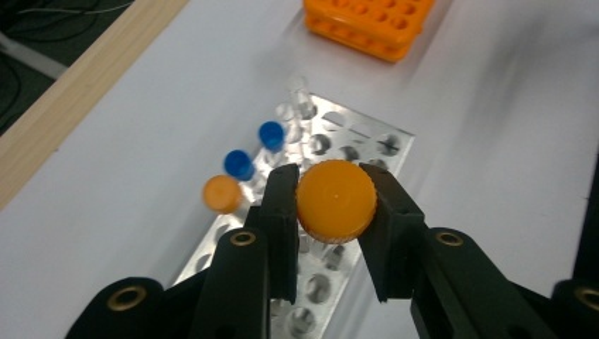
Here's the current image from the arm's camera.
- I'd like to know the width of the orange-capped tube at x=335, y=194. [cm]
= 2.2
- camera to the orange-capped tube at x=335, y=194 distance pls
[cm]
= 8.5
